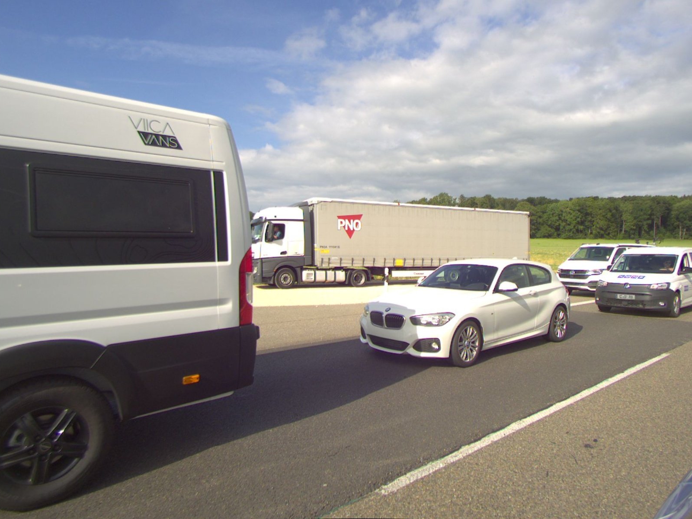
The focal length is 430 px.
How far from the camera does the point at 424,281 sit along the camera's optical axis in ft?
24.0

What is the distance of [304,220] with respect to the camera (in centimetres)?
1983

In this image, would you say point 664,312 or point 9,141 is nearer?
point 9,141

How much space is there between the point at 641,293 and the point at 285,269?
44.5ft

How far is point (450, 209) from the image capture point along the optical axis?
23.0 meters

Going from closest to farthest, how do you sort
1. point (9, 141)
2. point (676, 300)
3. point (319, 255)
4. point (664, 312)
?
point (9, 141) < point (676, 300) < point (664, 312) < point (319, 255)

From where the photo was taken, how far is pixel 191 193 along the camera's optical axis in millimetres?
3086

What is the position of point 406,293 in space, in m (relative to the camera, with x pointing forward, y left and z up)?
(6.26, -0.90, -0.49)

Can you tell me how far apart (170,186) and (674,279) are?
11779mm

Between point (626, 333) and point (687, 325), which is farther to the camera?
point (687, 325)

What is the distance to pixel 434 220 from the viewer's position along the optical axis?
22.6m

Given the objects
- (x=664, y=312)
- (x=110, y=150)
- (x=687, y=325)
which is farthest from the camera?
(x=664, y=312)

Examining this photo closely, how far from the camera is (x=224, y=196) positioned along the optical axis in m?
3.25

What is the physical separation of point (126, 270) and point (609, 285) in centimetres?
1157

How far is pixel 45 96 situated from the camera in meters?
2.65

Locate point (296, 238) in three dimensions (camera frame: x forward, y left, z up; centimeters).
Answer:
(1965, 226, 90)

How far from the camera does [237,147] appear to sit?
3393 mm

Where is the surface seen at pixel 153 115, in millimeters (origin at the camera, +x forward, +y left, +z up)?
(3033, 1337, 965)

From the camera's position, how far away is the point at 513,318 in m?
6.37

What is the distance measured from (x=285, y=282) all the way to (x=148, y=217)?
54.5 feet

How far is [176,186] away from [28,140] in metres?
0.85

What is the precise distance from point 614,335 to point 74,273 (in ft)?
27.8

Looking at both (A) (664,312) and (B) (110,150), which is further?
(A) (664,312)
